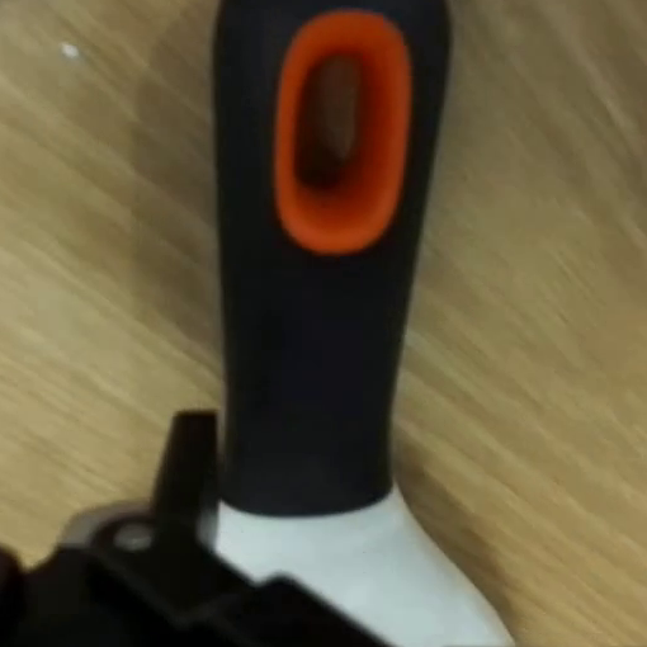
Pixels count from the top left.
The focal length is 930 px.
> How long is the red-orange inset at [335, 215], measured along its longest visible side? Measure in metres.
0.038 metres
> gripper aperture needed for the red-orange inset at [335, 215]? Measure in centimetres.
2.0 centimetres
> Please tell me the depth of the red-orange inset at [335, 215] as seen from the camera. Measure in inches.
5.9 inches
